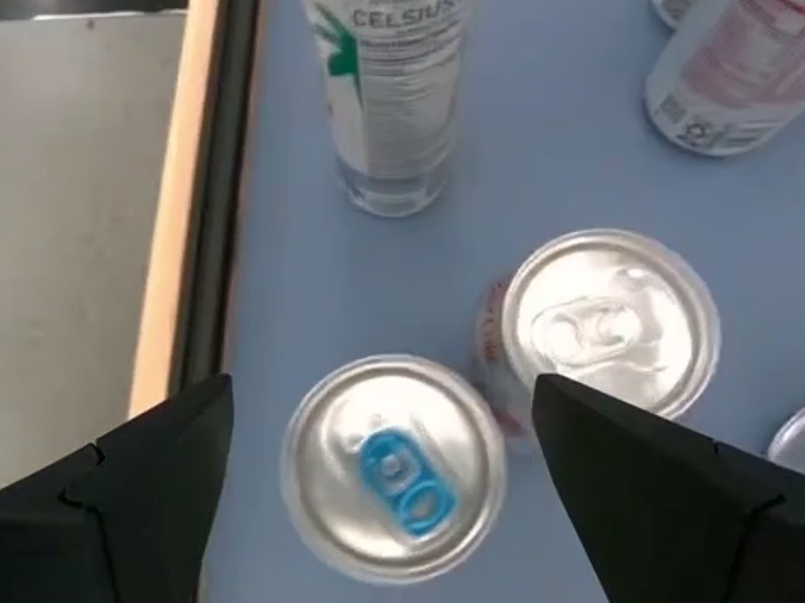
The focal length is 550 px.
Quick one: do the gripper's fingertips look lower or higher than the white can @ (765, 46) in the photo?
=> The gripper's fingertips are lower in the photo.
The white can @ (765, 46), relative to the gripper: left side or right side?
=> Going by the photo, right.
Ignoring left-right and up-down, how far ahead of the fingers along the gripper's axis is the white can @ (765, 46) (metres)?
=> 0.156 metres more.
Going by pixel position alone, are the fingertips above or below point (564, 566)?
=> In the image, the fingertips are above point (564, 566).
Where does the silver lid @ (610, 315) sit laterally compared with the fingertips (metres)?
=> That's 0.074 metres to the right.
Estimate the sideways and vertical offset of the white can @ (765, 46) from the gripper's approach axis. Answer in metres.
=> The gripper should go 0.171 metres to the right and 0.080 metres up.
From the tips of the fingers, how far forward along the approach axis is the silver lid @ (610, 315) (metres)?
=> 0.058 metres more.
